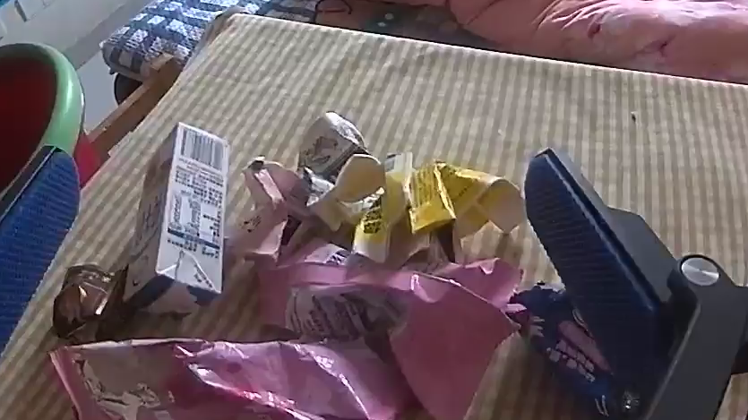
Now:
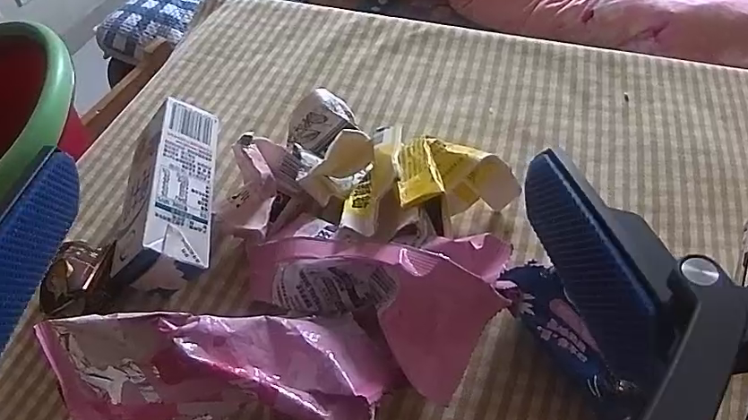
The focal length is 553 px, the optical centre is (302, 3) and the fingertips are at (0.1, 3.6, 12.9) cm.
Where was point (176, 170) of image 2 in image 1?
[187, 196]
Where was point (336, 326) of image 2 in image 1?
[348, 350]
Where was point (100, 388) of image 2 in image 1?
[115, 412]
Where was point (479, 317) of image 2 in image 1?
[490, 340]
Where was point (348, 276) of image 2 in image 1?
[360, 301]
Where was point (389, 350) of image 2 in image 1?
[401, 373]
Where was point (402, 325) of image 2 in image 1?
[414, 349]
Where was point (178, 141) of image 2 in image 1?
[189, 167]
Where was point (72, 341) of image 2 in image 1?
[87, 367]
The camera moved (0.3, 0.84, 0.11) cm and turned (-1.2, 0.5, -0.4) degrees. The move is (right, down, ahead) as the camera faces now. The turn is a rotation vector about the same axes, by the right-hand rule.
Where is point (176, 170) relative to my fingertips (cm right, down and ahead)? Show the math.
Same point in image 1: (187, 196)
Lens distortion: too large to triangulate
Depth by eye ≈ 29.3 cm
Right of the camera ≈ -7.1 cm
Down from the camera ≈ 9.4 cm
From the fingertips = (right, down, depth) − fingertips = (-7.1, 9.4, 29.3) − (0.1, 3.6, 12.9) = (-7.2, 5.8, 16.4) cm
Would the fingertips close on that exact spot? no
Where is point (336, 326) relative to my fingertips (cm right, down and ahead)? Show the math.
Same point in image 1: (348, 350)
Lens distortion: too large to triangulate
Depth by eye ≈ 20.7 cm
Right of the camera ≈ 1.4 cm
Down from the camera ≈ 13.8 cm
From the fingertips = (right, down, depth) − fingertips = (1.4, 13.8, 20.7) − (0.1, 3.6, 12.9) = (1.3, 10.2, 7.8) cm
Would the fingertips close on that exact spot? no
